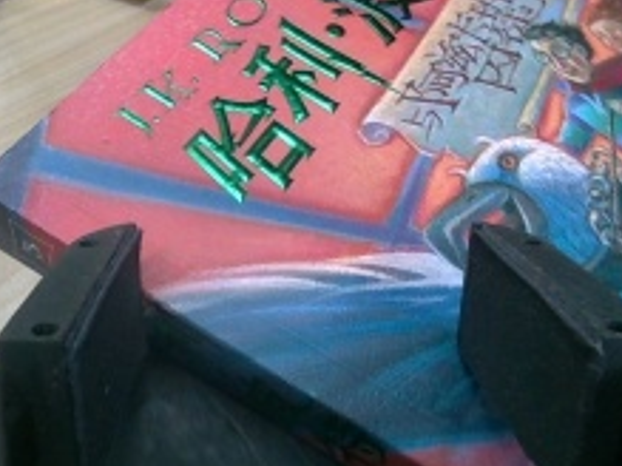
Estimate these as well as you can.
Operator: Work out how far the spot at pixel (83, 61) is from the camera's viewpoint. Answer in centimeters. Round it.
Robot: approximately 20 cm
Operator: how far away is the spot at pixel (524, 126) from the camera in this shot
Answer in centimeters. Round it.
Robot: approximately 14 cm
Operator: If I'm looking through this camera, how far away is the spot at pixel (112, 385)? Answer in centimeters. Round it.
Robot: approximately 8 cm
Operator: The spot at pixel (524, 9) vs the spot at pixel (149, 203): is the first one farther from the camera?
Robot: yep
